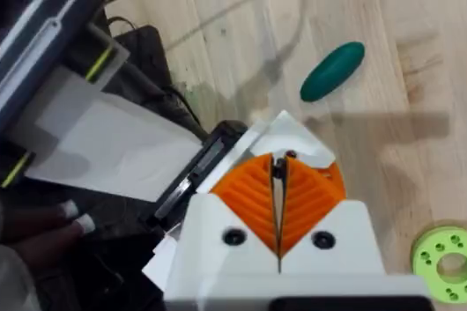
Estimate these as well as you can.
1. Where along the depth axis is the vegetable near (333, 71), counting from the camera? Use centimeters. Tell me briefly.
The vegetable near (333, 71) is at a depth of 36.1 centimeters.
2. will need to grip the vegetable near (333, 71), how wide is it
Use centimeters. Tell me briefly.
The vegetable near (333, 71) is roughly 3.5 centimeters across.
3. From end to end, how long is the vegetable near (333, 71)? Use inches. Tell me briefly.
The estimated length of the vegetable near (333, 71) is 3.6 inches.
